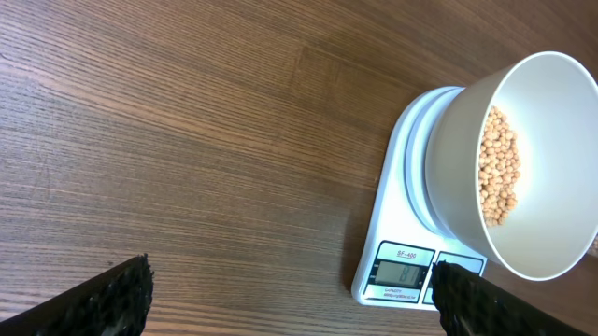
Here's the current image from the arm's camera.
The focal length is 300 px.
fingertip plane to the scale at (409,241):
0.14 metres
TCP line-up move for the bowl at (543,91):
right by 0.21 metres, then up by 0.02 metres
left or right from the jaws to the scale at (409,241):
right
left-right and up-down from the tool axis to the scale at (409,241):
right by 0.10 metres, then down by 0.10 metres
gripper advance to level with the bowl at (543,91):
0.19 metres
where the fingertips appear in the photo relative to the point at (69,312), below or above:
above
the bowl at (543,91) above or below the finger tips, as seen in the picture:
above
